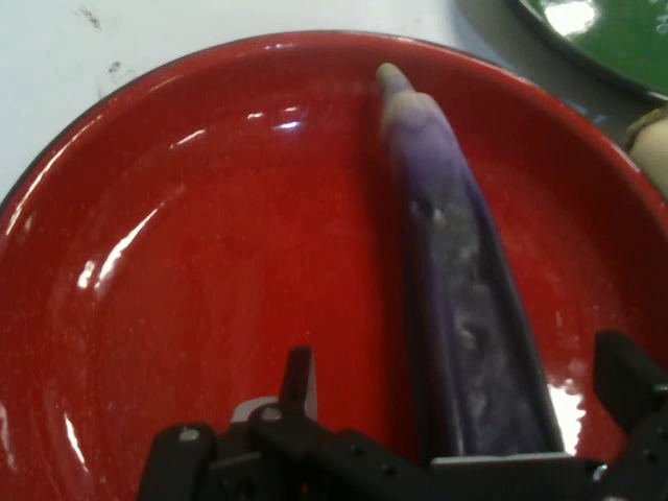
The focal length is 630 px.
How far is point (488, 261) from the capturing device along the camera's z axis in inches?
8.37

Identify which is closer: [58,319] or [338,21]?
[58,319]

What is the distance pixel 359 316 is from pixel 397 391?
0.031 m

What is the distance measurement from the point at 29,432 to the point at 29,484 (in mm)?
17

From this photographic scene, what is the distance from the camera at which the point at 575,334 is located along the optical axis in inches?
9.35

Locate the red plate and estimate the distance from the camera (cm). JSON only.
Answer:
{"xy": [198, 261], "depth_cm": 24.3}

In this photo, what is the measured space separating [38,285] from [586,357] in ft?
0.643

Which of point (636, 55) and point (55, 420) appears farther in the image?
point (636, 55)

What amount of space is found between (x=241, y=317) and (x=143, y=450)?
0.056 meters

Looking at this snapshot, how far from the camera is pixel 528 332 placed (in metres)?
0.200

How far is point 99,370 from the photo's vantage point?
22.0 cm

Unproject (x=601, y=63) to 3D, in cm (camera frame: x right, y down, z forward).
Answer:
(11.4, -8.0, 27.4)

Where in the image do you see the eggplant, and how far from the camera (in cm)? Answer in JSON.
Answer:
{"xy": [458, 271], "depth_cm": 21.1}

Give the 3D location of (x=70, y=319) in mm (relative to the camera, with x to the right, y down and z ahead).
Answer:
(-93, 25, 224)

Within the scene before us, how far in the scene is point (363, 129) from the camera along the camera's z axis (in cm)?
27.1

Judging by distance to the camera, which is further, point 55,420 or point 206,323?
point 206,323

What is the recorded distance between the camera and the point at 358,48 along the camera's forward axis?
26.0 cm

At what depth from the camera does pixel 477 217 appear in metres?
0.221

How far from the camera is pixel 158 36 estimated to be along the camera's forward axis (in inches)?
11.86
